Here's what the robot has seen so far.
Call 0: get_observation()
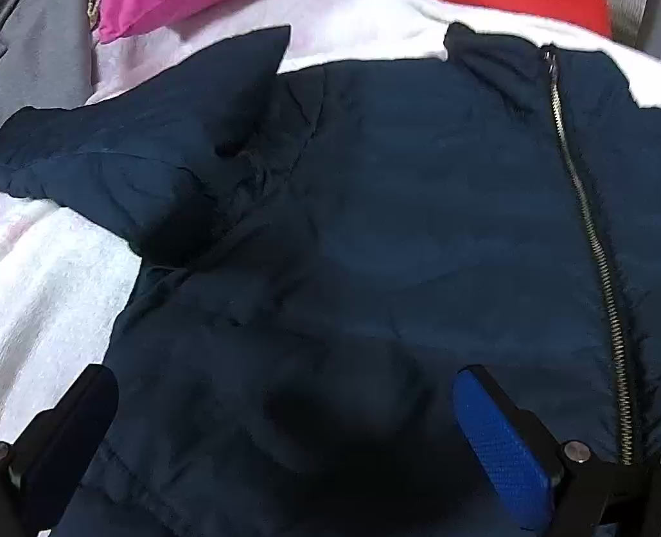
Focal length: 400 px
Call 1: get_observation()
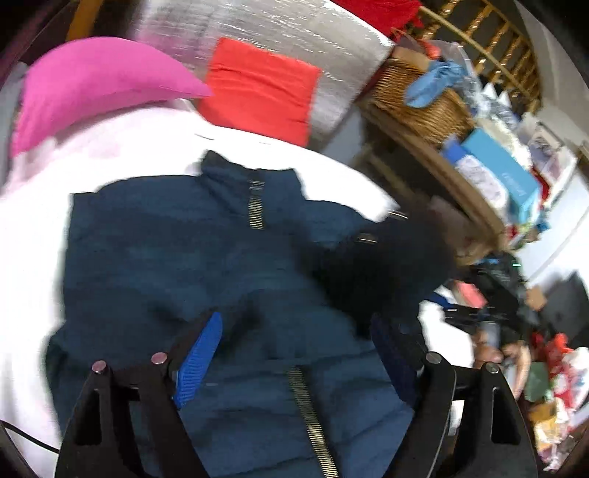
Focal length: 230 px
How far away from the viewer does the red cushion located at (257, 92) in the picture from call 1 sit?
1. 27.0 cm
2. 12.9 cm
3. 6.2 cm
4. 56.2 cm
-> 4
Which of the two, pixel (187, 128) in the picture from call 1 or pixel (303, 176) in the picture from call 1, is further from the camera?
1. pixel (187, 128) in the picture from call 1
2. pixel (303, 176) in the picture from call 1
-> 2
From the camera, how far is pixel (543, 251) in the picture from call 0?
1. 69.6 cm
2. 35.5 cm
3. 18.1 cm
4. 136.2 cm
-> 3
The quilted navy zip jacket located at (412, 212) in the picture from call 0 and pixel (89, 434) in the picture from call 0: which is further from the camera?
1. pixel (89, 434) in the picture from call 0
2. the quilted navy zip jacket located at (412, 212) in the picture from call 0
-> 2
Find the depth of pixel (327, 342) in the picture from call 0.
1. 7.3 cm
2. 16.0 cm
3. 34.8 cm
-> 2
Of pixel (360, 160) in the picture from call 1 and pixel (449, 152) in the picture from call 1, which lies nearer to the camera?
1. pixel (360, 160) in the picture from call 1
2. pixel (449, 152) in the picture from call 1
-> 2
